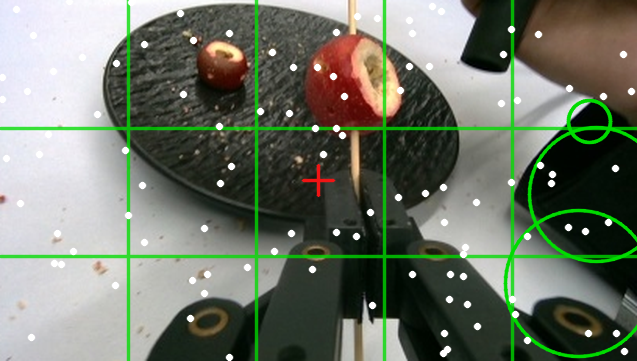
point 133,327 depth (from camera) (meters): 0.121
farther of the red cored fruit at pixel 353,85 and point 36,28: point 36,28
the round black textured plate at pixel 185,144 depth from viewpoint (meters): 0.162
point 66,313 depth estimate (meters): 0.119
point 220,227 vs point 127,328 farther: point 220,227
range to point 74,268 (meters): 0.130
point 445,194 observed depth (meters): 0.205
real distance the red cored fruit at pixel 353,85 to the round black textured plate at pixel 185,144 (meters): 0.107
